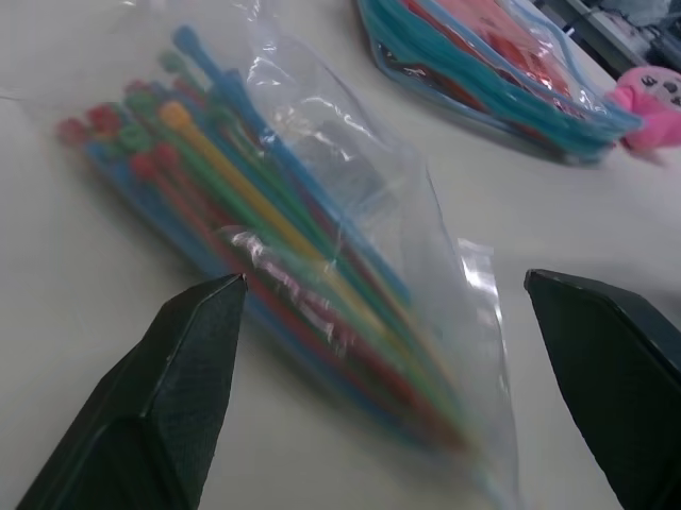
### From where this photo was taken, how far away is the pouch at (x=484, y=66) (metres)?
About 0.256 metres.

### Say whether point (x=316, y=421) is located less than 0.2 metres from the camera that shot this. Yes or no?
Yes.

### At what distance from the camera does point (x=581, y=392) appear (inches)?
About 3.1 inches.

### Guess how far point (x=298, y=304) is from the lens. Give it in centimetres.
About 11.4 centimetres.

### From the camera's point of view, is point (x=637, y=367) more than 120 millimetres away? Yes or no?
No.

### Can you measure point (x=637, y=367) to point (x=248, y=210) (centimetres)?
About 9.7 centimetres.

